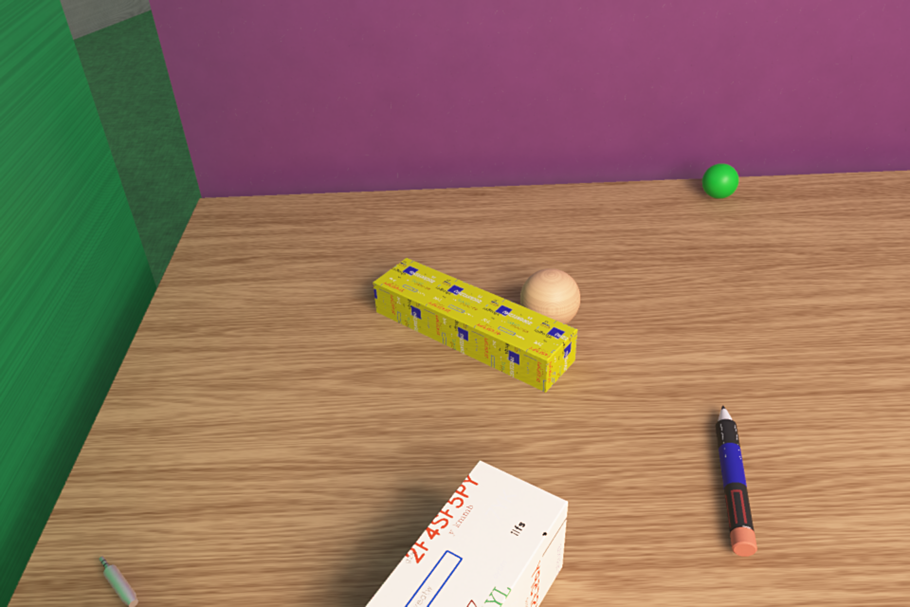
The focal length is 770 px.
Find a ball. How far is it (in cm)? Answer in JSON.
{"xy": [720, 180], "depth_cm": 86.5}
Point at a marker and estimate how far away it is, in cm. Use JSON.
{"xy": [735, 487], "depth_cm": 55.1}
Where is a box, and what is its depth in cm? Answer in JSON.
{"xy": [477, 323], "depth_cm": 67.0}
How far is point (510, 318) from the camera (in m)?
0.67
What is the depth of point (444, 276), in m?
0.73
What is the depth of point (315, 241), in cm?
85.0
